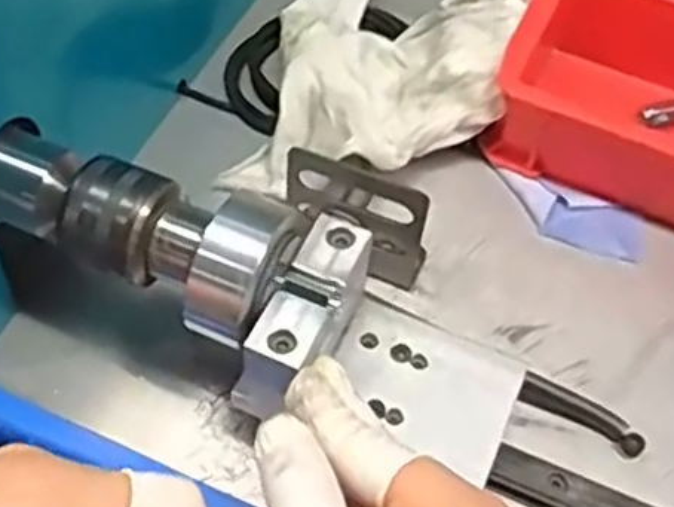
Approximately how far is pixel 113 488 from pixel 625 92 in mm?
333

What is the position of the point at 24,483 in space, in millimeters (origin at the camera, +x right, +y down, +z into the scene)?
(-80, 59, 230)

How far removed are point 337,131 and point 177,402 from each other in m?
0.142

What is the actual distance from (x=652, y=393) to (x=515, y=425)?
0.201ft

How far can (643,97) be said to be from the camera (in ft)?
1.511

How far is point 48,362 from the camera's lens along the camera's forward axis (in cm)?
37.2

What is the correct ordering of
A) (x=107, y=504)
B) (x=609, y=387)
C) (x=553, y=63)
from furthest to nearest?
(x=553, y=63)
(x=609, y=387)
(x=107, y=504)

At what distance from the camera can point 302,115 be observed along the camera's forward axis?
43.6 centimetres

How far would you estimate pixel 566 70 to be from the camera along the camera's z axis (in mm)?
476

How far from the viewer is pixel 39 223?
0.333 metres

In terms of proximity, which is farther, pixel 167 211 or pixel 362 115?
pixel 362 115

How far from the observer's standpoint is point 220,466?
1.157ft

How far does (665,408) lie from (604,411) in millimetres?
30

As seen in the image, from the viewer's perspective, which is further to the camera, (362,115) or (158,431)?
(362,115)

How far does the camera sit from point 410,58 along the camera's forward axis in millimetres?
448

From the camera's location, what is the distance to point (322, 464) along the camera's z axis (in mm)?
262

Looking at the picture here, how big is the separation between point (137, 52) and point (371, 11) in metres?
0.128

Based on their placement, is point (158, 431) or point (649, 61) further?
point (649, 61)

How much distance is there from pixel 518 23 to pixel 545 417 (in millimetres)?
179

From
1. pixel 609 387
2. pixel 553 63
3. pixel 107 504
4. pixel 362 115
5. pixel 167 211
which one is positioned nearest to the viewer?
pixel 107 504

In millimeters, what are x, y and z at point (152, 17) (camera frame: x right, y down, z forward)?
(-99, -126, 482)

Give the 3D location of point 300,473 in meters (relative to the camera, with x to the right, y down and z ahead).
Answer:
(-0.011, 0.061, 0.255)

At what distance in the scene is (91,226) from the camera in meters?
0.317
